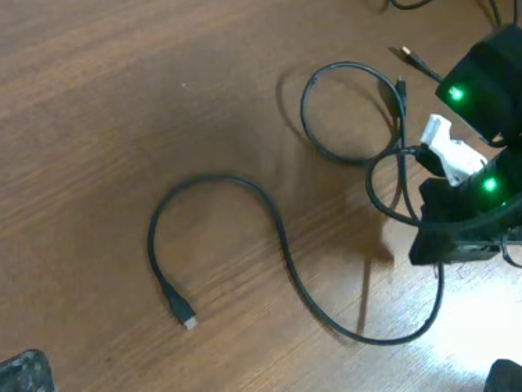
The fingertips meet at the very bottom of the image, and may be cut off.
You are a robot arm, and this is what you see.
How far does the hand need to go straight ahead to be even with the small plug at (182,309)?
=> 26.7 centimetres.
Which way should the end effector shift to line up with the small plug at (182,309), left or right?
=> Left.
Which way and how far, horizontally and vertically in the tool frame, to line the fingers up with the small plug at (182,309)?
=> 8.7 centimetres to the left, 18.5 centimetres down.
